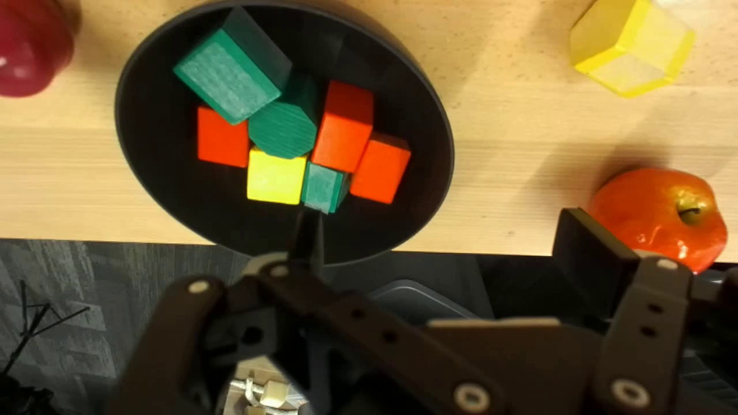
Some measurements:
**Question:** If you ran np.fliplr on the photo, which side would the black bowl at pixel 159,121 appear on, left or right?
**Answer:** Right

**Question:** Which way should a virtual pan shift the view, left or right, so that the black bowl at pixel 159,121 drifts toward the centre?
**Answer:** Left

